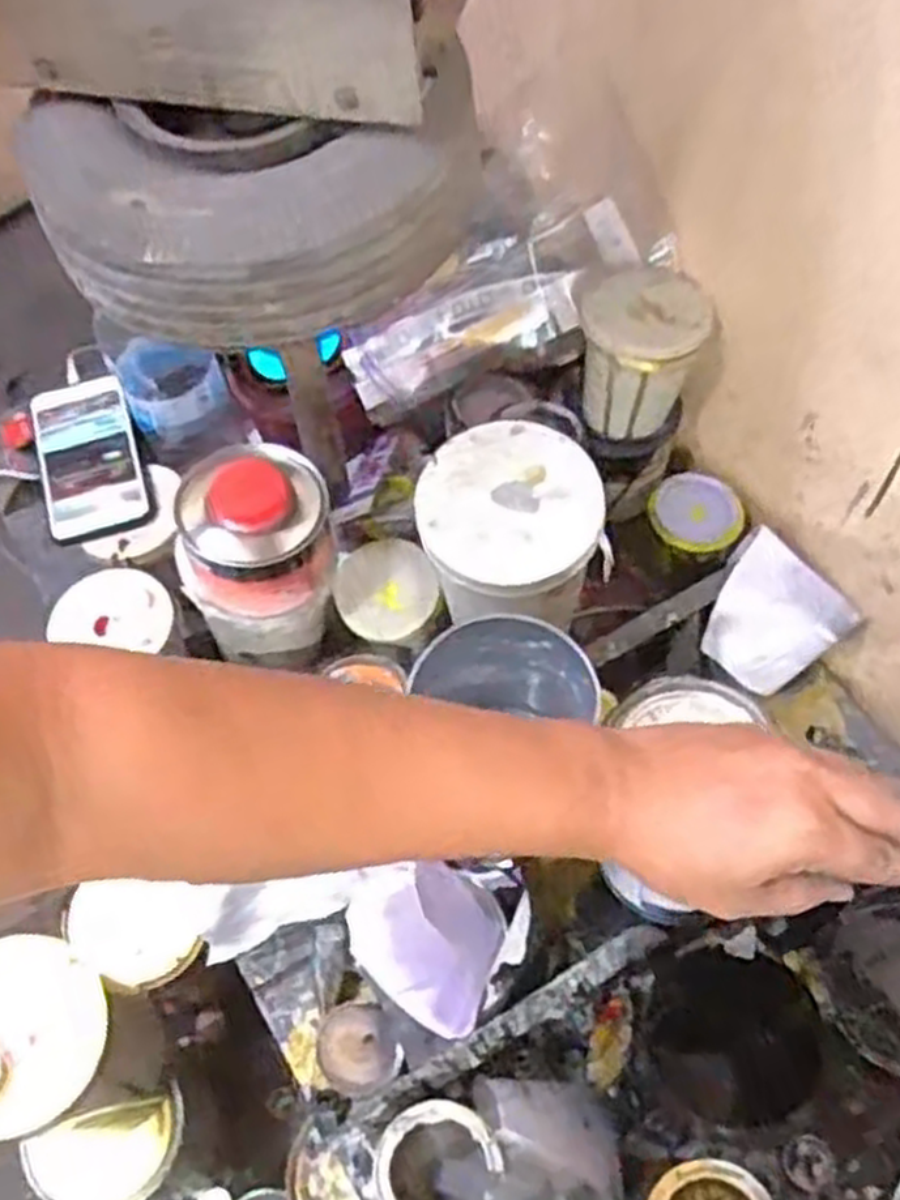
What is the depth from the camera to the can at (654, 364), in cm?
77.7
